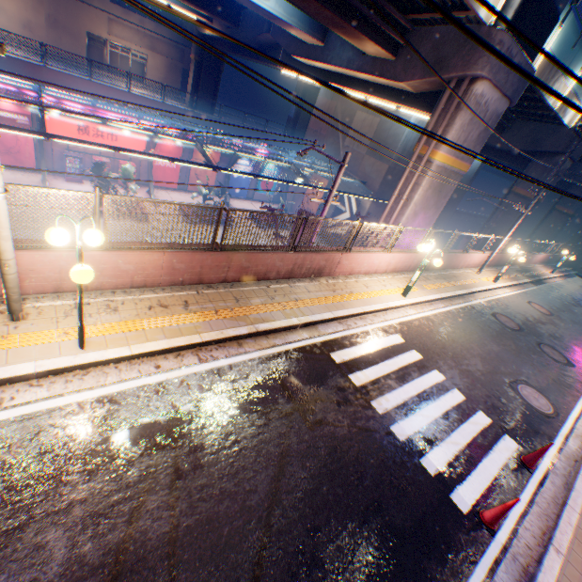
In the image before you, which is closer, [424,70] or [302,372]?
[302,372]

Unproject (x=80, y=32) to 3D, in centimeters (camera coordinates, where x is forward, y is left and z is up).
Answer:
(3388, 2351, 2887)

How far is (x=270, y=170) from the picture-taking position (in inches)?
1312

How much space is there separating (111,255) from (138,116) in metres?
16.5

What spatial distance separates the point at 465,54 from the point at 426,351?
11354mm

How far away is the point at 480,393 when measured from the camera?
8.69 meters

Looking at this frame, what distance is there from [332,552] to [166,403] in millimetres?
3443

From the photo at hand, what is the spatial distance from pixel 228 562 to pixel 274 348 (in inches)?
161

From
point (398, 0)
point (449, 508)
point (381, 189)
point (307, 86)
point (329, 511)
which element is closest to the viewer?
point (329, 511)

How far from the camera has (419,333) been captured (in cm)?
1039

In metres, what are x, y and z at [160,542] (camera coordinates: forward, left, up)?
(3.82, 1.64, -3.17)

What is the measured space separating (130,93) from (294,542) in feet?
95.9

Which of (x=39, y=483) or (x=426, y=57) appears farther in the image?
(x=426, y=57)

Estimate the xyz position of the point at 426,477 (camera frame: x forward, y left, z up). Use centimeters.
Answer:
(583, -264, -363)

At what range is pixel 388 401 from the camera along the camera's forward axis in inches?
283

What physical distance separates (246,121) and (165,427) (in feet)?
167

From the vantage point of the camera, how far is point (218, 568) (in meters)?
3.79

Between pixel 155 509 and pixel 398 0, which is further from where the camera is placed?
pixel 398 0

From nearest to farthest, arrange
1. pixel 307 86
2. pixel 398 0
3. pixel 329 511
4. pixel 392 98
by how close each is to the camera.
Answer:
pixel 329 511 < pixel 398 0 < pixel 392 98 < pixel 307 86

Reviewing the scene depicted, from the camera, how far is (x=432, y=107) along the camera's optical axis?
547 inches

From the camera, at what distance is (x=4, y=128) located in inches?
433

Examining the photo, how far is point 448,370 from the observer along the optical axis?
357 inches

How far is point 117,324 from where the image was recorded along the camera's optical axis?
6117mm
